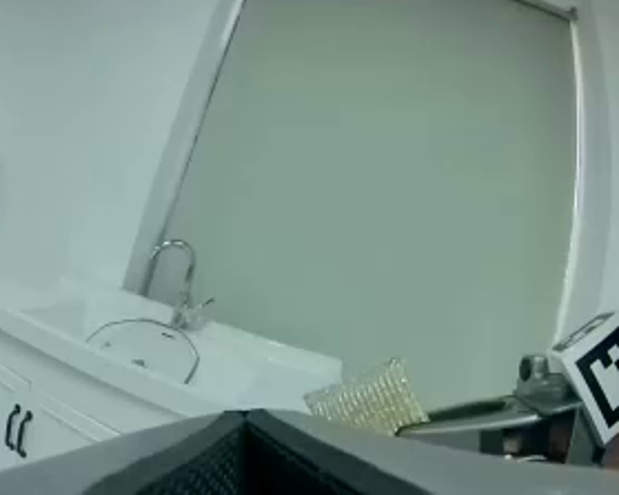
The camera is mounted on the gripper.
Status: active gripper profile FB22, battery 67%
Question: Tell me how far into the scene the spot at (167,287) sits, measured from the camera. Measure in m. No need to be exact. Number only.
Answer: 1.17

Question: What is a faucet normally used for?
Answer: Supplying running water

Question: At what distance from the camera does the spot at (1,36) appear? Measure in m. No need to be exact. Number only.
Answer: 1.20

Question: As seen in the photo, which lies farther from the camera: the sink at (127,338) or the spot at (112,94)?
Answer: spot at (112,94)

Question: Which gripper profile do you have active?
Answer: FB22

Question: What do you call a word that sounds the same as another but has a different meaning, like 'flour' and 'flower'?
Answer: It is called a homophone.

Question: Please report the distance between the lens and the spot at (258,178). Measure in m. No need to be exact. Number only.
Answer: 1.23

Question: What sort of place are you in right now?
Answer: A room with a sink counter, possibly a kitchen

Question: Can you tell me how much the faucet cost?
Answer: No, I can't tell its price.

